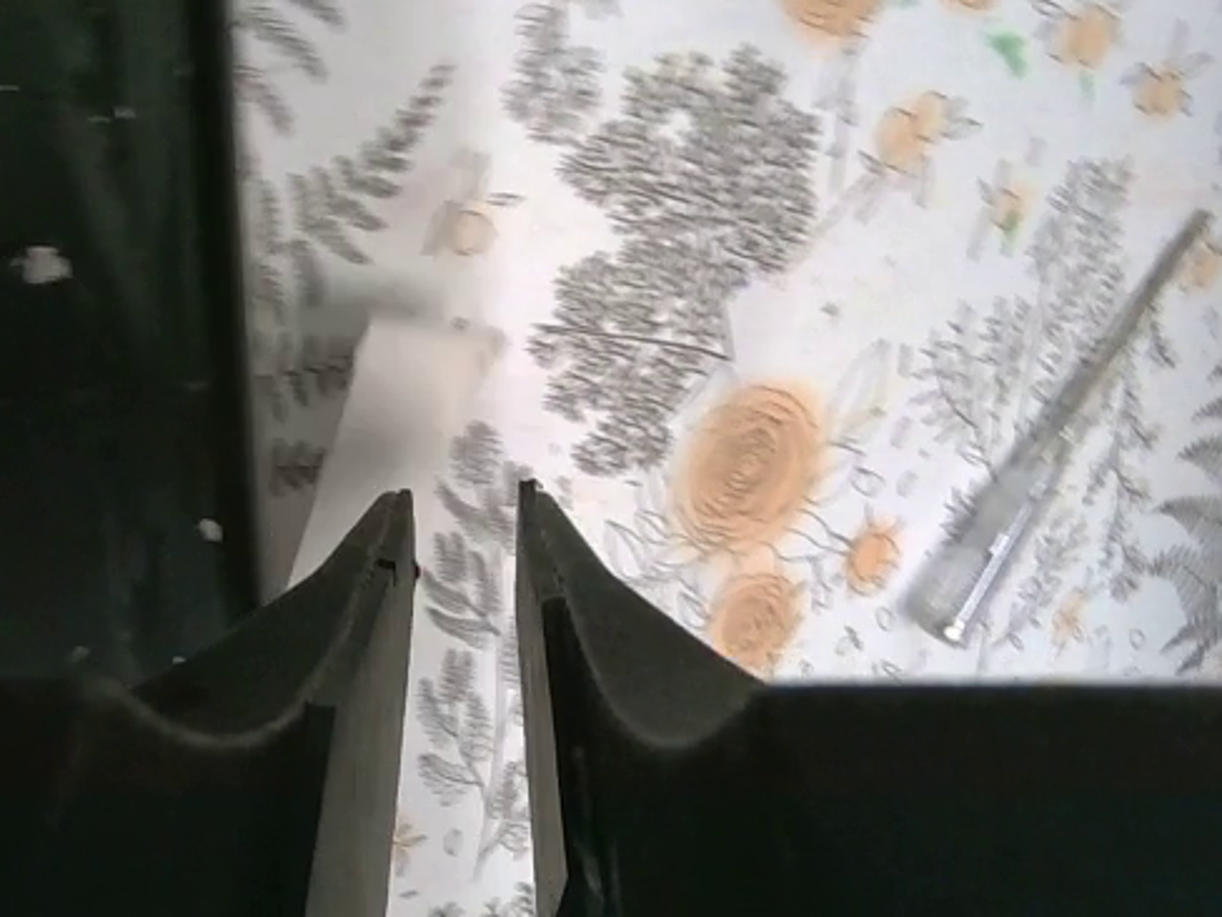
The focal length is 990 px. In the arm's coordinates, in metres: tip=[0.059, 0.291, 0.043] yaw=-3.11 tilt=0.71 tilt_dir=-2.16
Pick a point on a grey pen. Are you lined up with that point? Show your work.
Grey pen: pixel (960, 577)
Spot straight below the gripper: (393, 449)
Offset right in the image: about 0.165 m
Offset up in the image: about -0.068 m
Image right, in the arm's axes = (cos(yaw), sin(yaw)) = (cos(-3.11), sin(-3.11)) = (-1.000, -0.032)
Image up, in the arm's axes = (-sin(yaw), cos(yaw)) = (0.032, -1.000)
Move = offset right * image right + offset up * image up = 0.165 * (-1.000, -0.032) + (-0.068) * (0.032, -1.000) = (-0.167, 0.063) m
Goal = tip + move = (0.059, 0.291) + (-0.167, 0.063) = (-0.108, 0.354) m
Length of the move = sqrt((-0.167)^2 + 0.063^2) = 0.178 m
Lined up (within 0.02 m)? 0.178 >= 0.02, so no
